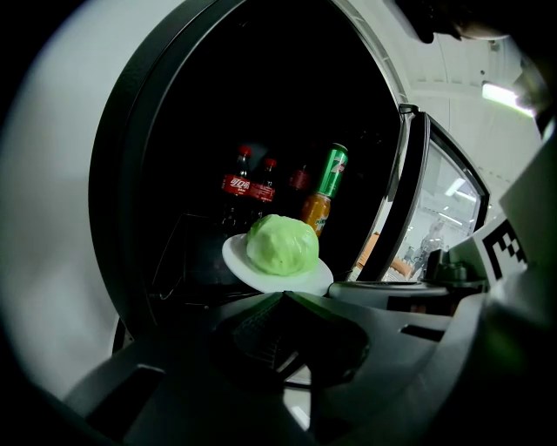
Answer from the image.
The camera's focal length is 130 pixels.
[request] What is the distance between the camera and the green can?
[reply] about 248 mm
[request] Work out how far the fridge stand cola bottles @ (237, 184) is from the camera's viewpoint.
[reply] about 233 mm
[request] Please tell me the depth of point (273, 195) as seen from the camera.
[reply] about 297 mm
